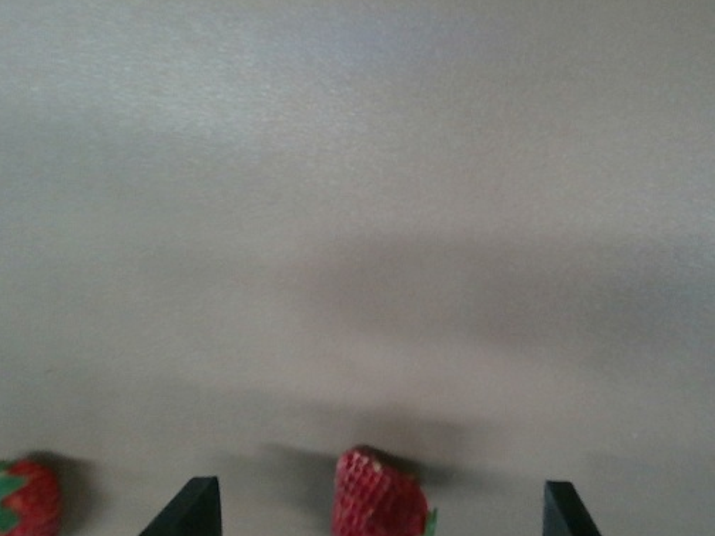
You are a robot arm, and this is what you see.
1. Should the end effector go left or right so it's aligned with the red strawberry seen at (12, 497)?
left
